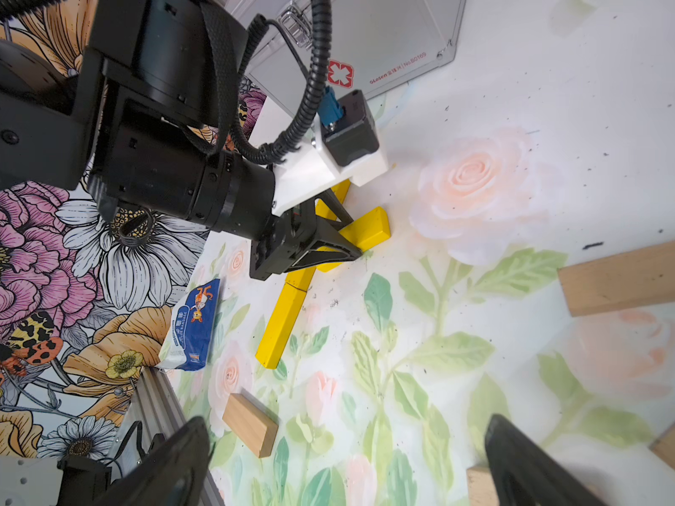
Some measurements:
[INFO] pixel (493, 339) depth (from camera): 7.4 in
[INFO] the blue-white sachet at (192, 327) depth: 18.0 in
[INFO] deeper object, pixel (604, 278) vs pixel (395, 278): Pixel (395, 278)
